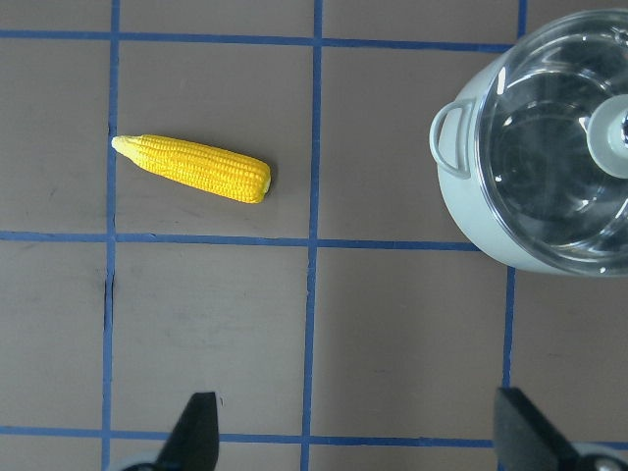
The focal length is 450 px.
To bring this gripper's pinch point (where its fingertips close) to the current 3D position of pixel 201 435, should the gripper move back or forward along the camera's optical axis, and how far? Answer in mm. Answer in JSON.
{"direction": "back", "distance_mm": 33}

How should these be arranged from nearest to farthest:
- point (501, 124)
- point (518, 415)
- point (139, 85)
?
1. point (518, 415)
2. point (501, 124)
3. point (139, 85)

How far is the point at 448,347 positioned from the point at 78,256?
0.453m

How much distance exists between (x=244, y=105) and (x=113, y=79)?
0.515 ft

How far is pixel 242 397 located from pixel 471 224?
1.084 ft

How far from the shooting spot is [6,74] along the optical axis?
1.739ft

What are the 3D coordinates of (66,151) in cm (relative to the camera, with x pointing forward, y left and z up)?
(53.3, 29.7, 9.8)

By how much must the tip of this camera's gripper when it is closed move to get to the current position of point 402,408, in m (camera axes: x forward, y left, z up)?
(0.384, -0.090, -0.150)

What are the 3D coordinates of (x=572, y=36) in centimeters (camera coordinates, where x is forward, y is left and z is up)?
(42.2, -23.7, 18.5)

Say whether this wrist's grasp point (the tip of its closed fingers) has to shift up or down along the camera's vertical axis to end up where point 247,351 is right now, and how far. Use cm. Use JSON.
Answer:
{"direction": "down", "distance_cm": 8.1}

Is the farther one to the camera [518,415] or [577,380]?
[577,380]

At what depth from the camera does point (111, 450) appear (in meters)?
0.541

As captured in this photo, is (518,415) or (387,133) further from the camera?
(387,133)

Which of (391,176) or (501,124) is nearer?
(501,124)

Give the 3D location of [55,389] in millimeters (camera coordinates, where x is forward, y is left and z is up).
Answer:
(539, 313, -184)

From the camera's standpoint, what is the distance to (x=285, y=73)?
535 millimetres

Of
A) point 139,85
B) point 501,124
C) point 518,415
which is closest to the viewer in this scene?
point 518,415

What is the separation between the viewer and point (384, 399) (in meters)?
0.544

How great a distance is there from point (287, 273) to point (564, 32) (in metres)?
0.371

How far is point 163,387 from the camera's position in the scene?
1.772 ft

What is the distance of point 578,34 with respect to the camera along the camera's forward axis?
0.420 metres

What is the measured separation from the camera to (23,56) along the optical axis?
1.738ft

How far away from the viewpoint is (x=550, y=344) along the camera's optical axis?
54.6 centimetres

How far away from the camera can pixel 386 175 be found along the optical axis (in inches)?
21.21

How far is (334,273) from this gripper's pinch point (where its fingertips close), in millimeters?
380

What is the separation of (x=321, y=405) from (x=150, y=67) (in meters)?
0.449

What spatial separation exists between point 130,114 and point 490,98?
396 mm
